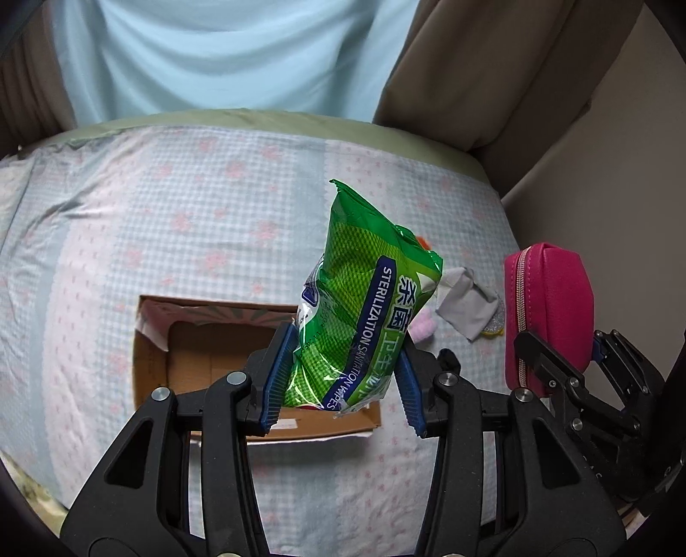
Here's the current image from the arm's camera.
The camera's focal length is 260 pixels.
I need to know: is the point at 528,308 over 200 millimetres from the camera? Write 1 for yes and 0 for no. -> 0
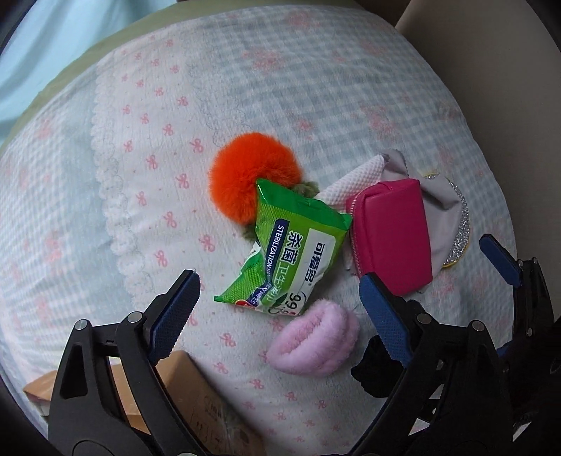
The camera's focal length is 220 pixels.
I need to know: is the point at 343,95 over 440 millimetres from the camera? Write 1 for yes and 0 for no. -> 0
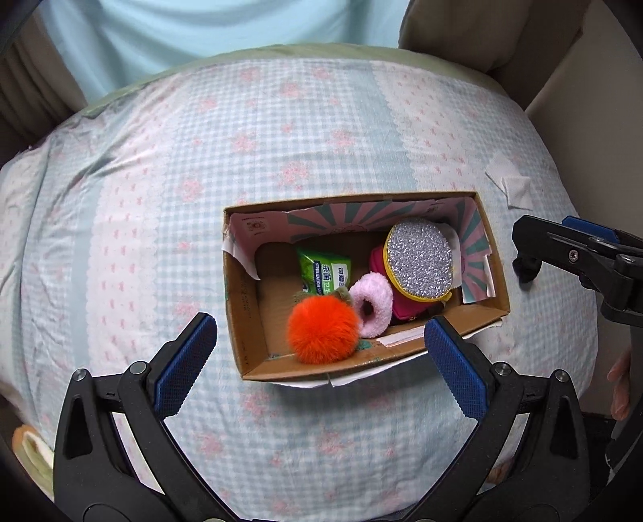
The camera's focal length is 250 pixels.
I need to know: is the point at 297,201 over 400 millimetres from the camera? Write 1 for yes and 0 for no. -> 0
